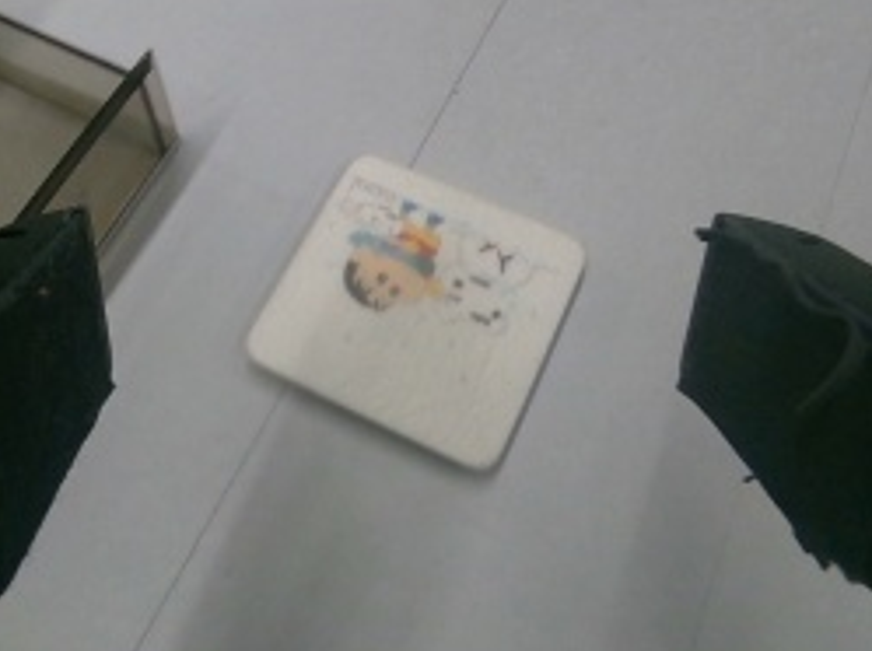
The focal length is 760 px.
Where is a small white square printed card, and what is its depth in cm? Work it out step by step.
Pixel: (414, 313)
Opposite edges: (304, 246), (542, 365)
Apparent span = √((542 - 304)² + (365 - 246)²) = 266 px
Physical span ≈ 5.7 cm
Depth = focal length × physical span / apparent span = 760 × 5.7 / 266 = 16.3 cm
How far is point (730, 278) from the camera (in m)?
0.088
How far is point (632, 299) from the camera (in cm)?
16.7
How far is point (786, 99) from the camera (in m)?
0.188
